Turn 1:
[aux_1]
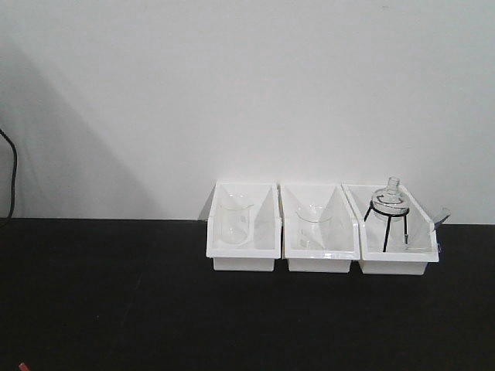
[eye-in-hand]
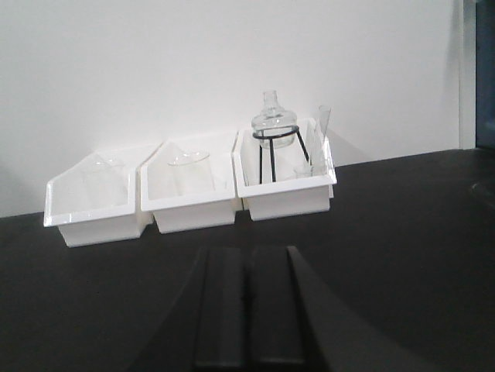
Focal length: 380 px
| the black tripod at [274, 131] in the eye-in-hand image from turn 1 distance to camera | 628 mm |
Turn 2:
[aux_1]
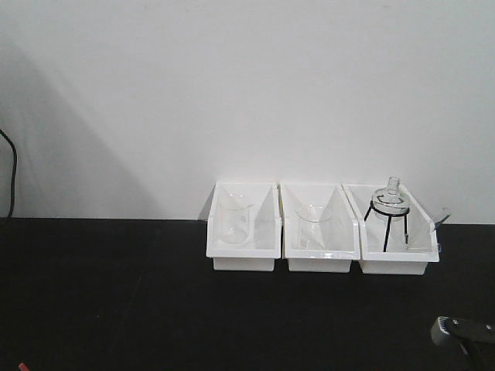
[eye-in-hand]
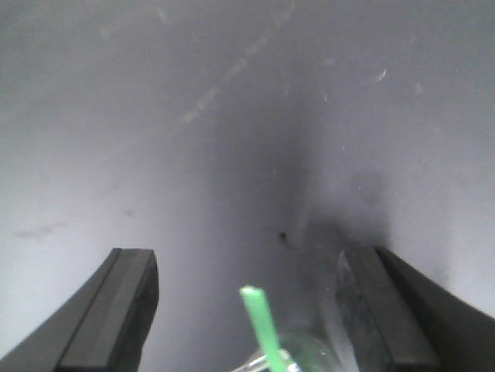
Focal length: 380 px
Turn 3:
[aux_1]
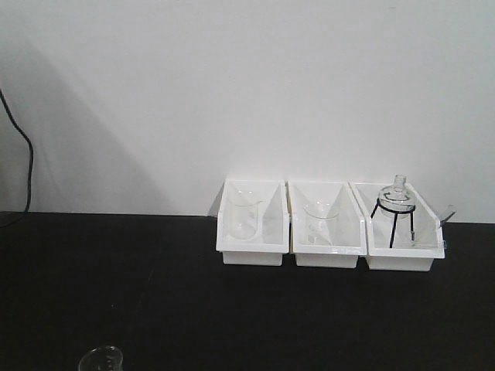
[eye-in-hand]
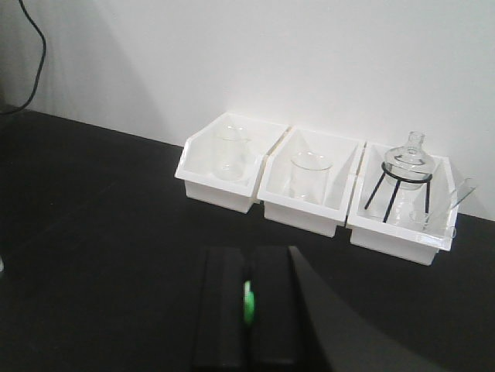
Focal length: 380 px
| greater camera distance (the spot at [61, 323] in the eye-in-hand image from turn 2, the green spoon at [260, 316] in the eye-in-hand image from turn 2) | the green spoon at [260, 316] in the eye-in-hand image from turn 2 |
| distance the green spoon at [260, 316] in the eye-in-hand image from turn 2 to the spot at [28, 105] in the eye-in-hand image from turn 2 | 221 mm |
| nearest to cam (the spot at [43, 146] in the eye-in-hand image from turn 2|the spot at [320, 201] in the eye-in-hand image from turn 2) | the spot at [320, 201] in the eye-in-hand image from turn 2 |
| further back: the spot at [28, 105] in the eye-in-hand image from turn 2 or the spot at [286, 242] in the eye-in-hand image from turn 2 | the spot at [28, 105] in the eye-in-hand image from turn 2 |
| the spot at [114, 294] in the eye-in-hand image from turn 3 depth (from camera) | 524 mm |
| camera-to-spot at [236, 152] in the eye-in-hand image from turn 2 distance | 219 mm |
